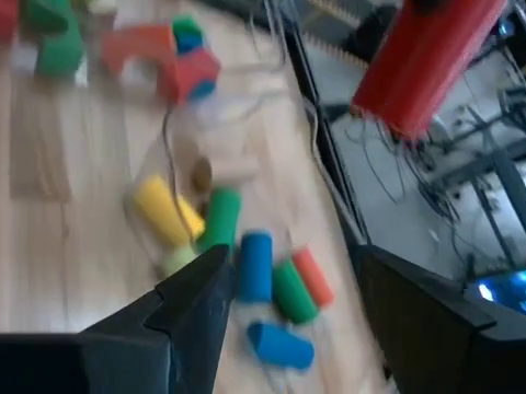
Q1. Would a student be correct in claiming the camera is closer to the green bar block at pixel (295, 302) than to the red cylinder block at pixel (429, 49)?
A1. no

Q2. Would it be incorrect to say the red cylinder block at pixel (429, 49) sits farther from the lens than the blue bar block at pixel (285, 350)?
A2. yes

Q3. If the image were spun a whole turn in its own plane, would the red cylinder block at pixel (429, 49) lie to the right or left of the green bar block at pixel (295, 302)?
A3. right

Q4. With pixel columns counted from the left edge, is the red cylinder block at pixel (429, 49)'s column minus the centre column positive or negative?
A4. positive

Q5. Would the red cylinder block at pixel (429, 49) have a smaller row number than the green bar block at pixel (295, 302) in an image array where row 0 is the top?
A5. yes

